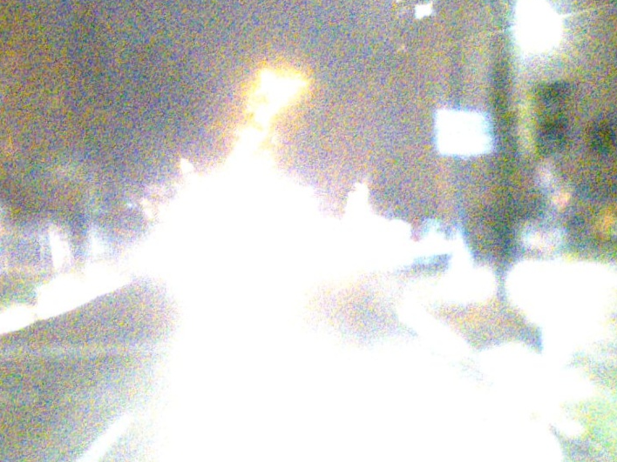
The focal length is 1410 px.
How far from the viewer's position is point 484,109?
82.3 ft

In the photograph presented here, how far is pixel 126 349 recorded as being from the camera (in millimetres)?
17249

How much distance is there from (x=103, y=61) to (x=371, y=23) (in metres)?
50.7

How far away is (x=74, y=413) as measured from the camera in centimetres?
1152

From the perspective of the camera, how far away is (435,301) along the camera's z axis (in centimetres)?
2416

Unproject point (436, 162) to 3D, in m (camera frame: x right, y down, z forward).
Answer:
(2.30, -1.18, 25.25)

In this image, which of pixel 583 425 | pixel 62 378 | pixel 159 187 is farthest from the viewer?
pixel 159 187

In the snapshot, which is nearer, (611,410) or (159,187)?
(611,410)

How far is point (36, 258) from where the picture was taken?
37.1m

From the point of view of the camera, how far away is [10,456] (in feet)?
31.0

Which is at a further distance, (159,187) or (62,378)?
(159,187)

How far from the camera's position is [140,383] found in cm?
1362

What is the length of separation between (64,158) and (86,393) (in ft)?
83.1

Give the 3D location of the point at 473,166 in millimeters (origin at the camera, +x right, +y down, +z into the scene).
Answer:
(2963, -1093, 25146)

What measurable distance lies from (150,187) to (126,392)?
5855 cm

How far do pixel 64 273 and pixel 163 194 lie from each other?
34599 millimetres

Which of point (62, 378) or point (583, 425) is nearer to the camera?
point (583, 425)

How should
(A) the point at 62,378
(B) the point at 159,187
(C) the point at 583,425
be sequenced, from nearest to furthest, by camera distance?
(C) the point at 583,425 < (A) the point at 62,378 < (B) the point at 159,187

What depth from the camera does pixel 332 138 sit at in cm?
2519

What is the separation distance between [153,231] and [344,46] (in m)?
46.5

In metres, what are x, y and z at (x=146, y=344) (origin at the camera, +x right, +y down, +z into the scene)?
(-2.00, 1.34, 17.44)

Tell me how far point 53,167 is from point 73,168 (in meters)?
0.52

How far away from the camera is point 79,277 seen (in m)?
34.4
